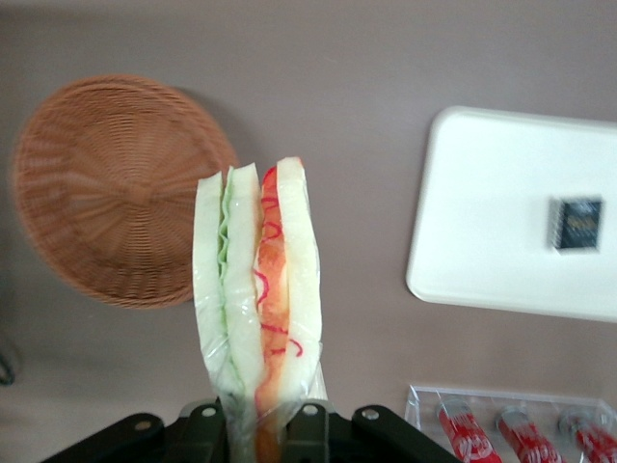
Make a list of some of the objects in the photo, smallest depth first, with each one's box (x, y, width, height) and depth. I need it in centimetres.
small dark box: [553, 199, 49, 51]; 49.4 cm
brown wicker basket: [13, 75, 224, 234]; 49.5 cm
white tray: [407, 107, 210, 214]; 50.2 cm
red soda can: [438, 398, 63, 65]; 51.4 cm
red soda can: [496, 407, 69, 56]; 52.5 cm
red soda can: [559, 409, 58, 54]; 53.5 cm

